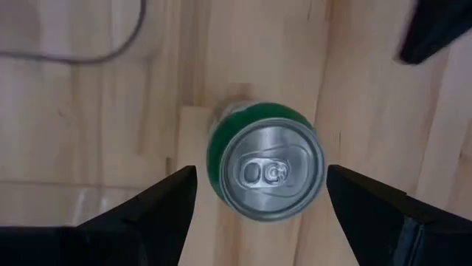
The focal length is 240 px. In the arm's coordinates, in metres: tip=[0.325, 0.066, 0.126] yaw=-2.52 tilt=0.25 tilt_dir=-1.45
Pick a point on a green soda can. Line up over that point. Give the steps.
Green soda can: at (266, 157)
Going straight down, the gripper lands at: (256, 172)
Offset right in the picture ≈ 0.005 m
Offset up in the picture ≈ 0.007 m
Picture right, in the arm's axes = (cos(yaw), sin(yaw)) = (cos(-2.52), sin(-2.52)) = (-0.813, -0.582)
Picture up, in the arm's axes = (-sin(yaw), cos(yaw)) = (0.582, -0.813)
Move = offset right × picture right + offset up × picture up = 0.005 × (-0.813, -0.582) + 0.007 × (0.582, -0.813) = (0.000, -0.009) m
Target = tip + move = (0.325, 0.066) + (0.000, -0.009) = (0.325, 0.057) m
Distance to move = √(0.000² + (-0.009)²) = 0.009 m
Lined up before moving (within 0.02 m)? 0.009 < 0.02, so yes
